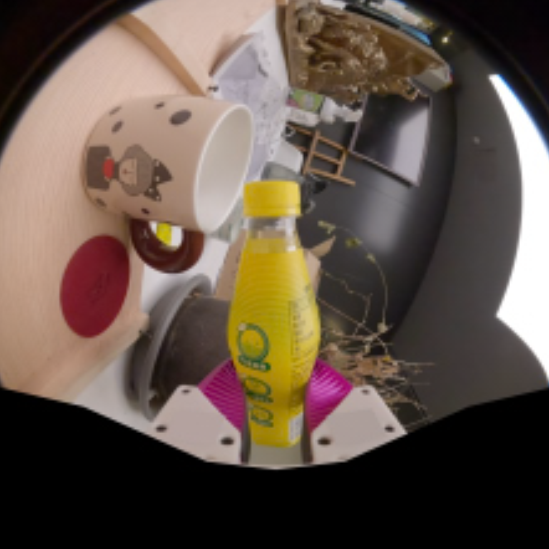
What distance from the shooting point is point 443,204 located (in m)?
2.058

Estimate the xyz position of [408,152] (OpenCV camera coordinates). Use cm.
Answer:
(154.1, -139.8, 183.6)

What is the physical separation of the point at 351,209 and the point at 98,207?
2.403 meters

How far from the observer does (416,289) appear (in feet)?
8.018

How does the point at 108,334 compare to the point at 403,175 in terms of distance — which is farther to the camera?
the point at 403,175

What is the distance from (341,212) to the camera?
2.228 m

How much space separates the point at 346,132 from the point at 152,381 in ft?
8.463

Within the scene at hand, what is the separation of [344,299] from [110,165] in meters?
2.675

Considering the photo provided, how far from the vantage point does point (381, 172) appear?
204.0 cm

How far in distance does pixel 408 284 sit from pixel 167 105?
116.75 inches

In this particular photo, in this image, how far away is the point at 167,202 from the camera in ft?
0.319

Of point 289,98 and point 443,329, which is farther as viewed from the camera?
point 443,329

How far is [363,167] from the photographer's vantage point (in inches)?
80.40

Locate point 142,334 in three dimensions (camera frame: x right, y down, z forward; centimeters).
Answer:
(-16.4, 7.4, 22.7)

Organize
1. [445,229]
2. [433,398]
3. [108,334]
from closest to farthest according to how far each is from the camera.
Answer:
[108,334]
[433,398]
[445,229]

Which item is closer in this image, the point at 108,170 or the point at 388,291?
the point at 108,170

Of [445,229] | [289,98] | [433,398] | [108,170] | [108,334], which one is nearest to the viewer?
[108,170]

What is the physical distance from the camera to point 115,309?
0.559 ft

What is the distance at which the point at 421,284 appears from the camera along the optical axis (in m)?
2.413

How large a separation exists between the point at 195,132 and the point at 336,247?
240.6cm

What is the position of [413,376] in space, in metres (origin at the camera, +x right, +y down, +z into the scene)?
(1.698, 1.253, 2.025)

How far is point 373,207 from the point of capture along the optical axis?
2.175 metres

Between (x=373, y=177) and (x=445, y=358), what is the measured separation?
2.165m
